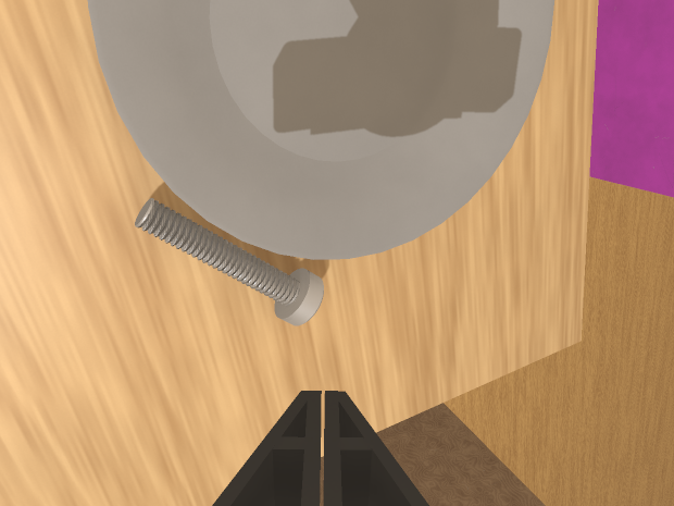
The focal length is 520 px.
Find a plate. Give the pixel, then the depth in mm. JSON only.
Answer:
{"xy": [323, 103], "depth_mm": 266}

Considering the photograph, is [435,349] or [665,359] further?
[665,359]

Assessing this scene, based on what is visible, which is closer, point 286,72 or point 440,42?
point 286,72

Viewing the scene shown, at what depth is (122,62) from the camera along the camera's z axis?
0.688ft

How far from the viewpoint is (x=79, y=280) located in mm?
251

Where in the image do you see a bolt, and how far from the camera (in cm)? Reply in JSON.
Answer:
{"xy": [236, 262], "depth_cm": 25.7}

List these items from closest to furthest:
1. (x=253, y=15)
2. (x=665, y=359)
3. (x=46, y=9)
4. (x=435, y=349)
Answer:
1. (x=46, y=9)
2. (x=253, y=15)
3. (x=435, y=349)
4. (x=665, y=359)

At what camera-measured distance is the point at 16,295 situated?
0.242 meters

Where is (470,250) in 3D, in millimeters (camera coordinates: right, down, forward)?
(88, -1, 343)

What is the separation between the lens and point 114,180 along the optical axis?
0.243 meters

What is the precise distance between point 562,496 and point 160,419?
1775 millimetres

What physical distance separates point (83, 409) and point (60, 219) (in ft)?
0.344

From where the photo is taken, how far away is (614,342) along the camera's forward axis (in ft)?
5.020

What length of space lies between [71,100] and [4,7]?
41 millimetres

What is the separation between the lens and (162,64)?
0.222m

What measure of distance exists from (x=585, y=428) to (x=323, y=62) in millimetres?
1691

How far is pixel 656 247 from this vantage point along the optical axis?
146.0cm

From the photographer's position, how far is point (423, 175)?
0.967 feet

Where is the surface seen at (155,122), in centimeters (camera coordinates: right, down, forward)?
(-7.8, -5.7, 22.4)
